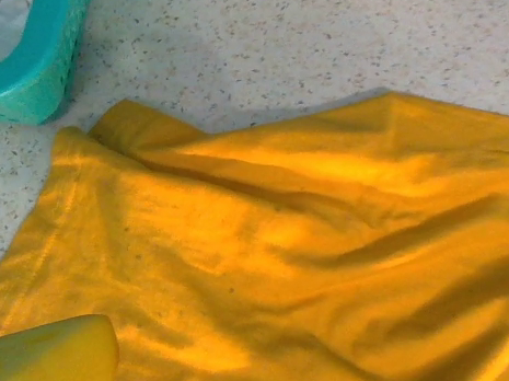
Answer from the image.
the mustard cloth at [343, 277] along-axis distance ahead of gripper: 141 millimetres
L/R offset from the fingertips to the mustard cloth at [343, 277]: right 11 millimetres
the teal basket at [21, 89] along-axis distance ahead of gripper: 93 millimetres
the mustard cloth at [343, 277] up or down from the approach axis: down
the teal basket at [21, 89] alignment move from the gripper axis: left 119 millimetres and up 31 millimetres
